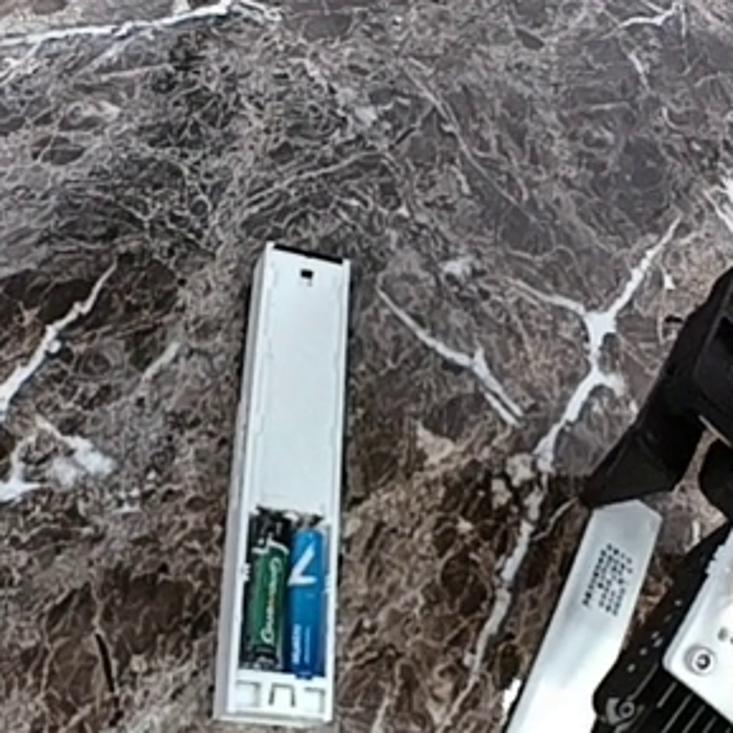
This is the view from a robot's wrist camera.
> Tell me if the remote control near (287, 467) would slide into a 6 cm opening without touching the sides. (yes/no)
Yes.
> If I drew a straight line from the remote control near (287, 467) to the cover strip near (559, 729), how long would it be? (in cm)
12.5 cm.
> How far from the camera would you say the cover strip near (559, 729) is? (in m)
0.269 m.
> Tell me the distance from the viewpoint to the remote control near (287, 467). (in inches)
9.9 in.
